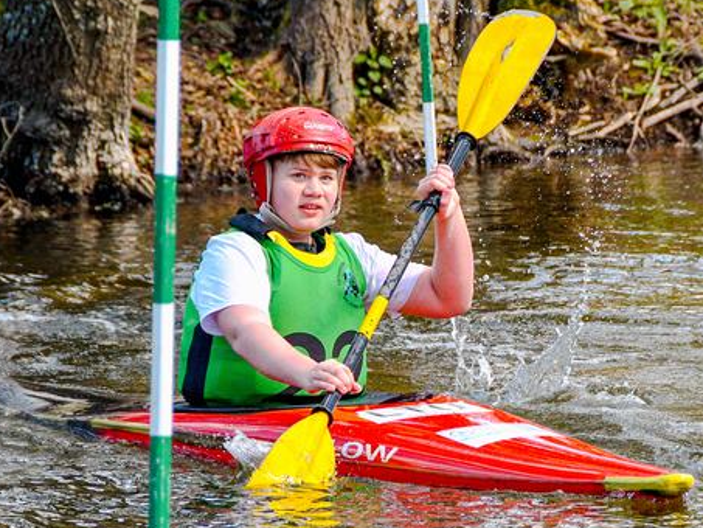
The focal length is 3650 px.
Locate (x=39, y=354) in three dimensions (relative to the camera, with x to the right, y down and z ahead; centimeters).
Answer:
(-113, 33, 1326)

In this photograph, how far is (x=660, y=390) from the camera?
11699 millimetres

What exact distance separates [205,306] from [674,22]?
533 inches

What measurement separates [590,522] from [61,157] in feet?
30.9

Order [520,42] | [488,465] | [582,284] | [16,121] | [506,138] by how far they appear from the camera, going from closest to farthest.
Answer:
[488,465], [520,42], [582,284], [16,121], [506,138]

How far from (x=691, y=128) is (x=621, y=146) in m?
0.80

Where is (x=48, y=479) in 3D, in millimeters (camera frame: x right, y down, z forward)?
(-829, 589, 10053)

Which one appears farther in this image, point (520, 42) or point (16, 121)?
point (16, 121)

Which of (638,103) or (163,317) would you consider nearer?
(163,317)

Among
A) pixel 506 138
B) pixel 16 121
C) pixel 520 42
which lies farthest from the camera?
pixel 506 138

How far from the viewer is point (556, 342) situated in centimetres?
1290

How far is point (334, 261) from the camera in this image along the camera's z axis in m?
10.5

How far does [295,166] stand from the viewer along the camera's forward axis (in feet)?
32.9

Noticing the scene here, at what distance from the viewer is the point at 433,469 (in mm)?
9790

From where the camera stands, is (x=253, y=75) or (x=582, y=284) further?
(x=253, y=75)

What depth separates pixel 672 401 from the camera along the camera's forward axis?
11.4 metres

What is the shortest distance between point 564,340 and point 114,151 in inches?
232

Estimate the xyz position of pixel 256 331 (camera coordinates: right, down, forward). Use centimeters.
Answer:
(-25, 18, 981)

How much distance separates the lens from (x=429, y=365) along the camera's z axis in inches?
517

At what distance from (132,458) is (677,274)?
511cm

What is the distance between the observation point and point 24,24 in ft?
58.4

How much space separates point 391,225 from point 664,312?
357 centimetres

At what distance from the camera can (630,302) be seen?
14.2 metres
